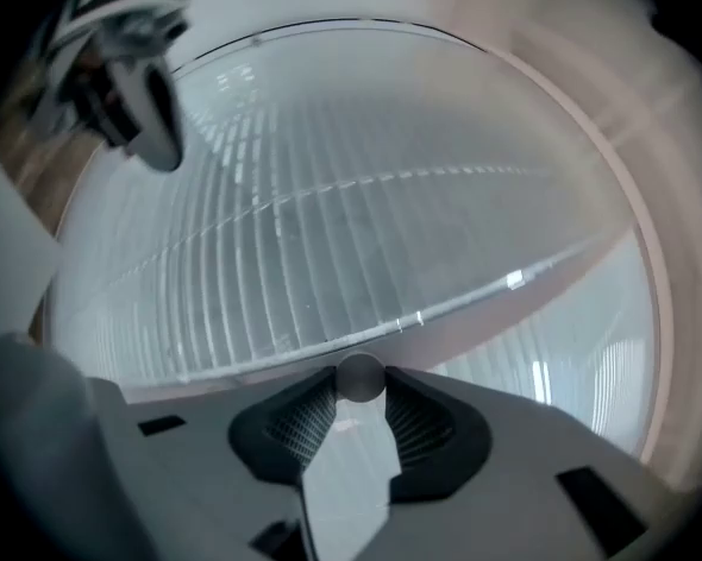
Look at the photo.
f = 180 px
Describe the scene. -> A fisheye view looks past a gripper with two dark, textured pads toward a large, pale, shiny surface with many parallel stripes. A small round grey piece sits between the pads, and a blurry dark and grey object is at the upper left.
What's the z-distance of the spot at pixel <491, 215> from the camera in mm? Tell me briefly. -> About 180 millimetres.
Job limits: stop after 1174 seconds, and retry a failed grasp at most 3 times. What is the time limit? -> 1174 seconds
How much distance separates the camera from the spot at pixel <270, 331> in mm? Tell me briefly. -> 156 millimetres.
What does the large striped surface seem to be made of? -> It seems to be made of a smooth, glossy material, possibly plastic.
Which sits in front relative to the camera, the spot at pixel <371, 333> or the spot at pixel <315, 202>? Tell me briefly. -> Going with the spot at pixel <371, 333>.
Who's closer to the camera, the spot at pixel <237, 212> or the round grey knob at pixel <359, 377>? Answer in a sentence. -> It looks like the round grey knob at pixel <359, 377> is nearer.
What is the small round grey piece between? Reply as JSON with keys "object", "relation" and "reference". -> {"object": "small round grey piece", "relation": "between", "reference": "two dark gripper pads"}
